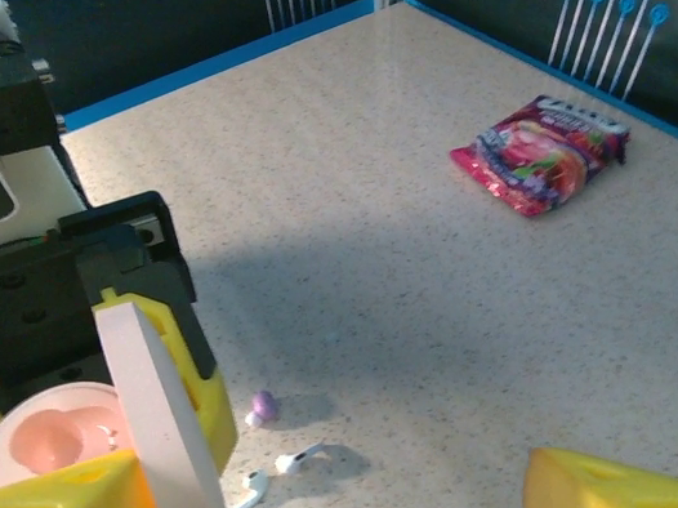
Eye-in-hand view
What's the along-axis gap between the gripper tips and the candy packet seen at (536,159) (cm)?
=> 40.2 cm
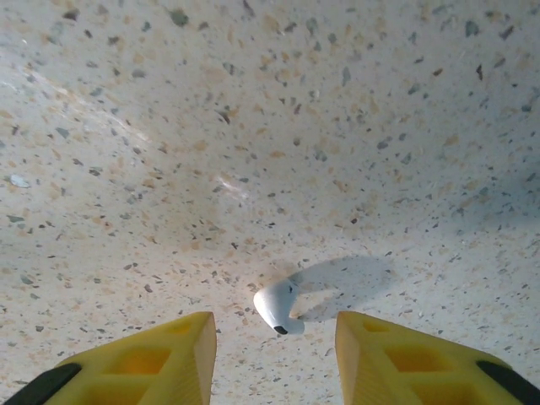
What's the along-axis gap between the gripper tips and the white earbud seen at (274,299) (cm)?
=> 2.3 cm
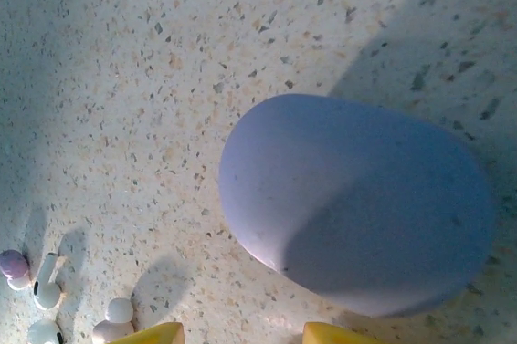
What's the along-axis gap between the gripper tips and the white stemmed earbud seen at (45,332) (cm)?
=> 8.5 cm
